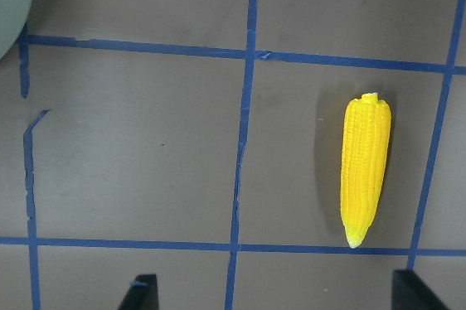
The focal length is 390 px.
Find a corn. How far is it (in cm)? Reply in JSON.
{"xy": [368, 115], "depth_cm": 41.7}
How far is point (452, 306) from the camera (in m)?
0.540
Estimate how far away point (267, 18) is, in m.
0.425
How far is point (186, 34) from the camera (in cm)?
42.3
